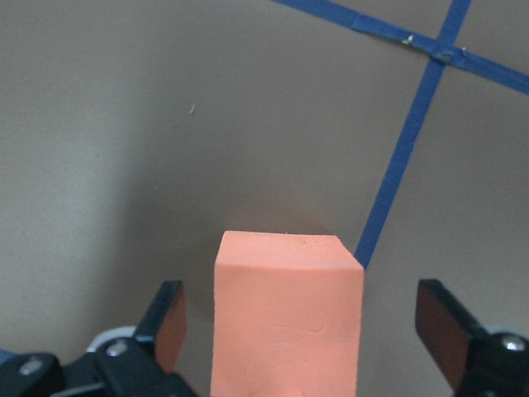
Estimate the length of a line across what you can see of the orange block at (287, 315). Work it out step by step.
Actual size ≈ 6.1 cm
Edges: (215, 313), (359, 318)
Size in the image = √((359 − 215)² + (318 − 313)²) = 144 px
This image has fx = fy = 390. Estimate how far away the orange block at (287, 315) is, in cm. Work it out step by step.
Distance from the camera = focal length × actual size / size in the image = 390 × 6.1 / 144 = 16.5 cm
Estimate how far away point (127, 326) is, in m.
0.22
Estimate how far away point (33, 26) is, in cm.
20.0
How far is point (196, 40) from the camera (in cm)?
20.4
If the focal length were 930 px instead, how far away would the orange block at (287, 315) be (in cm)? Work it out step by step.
Distance from the camera = focal length × actual size / size in the image = 930 × 6.1 / 144 = 39.4 cm
